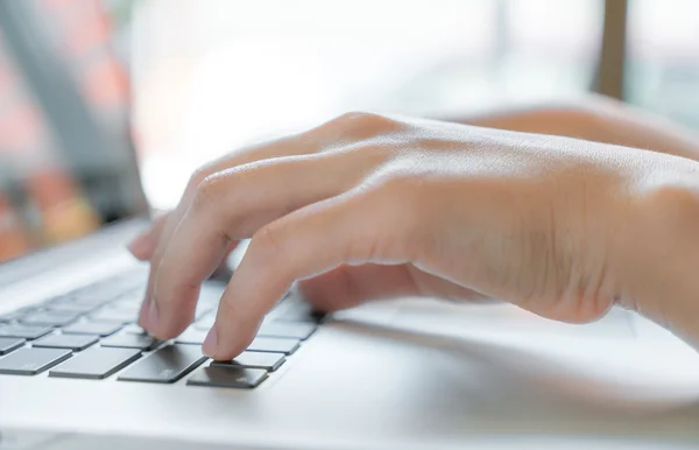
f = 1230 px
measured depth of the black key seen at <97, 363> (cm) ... 27.8
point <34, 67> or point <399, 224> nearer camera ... point <399, 224>
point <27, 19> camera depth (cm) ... 40.5
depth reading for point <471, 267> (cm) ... 27.9
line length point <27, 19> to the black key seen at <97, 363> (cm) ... 16.8
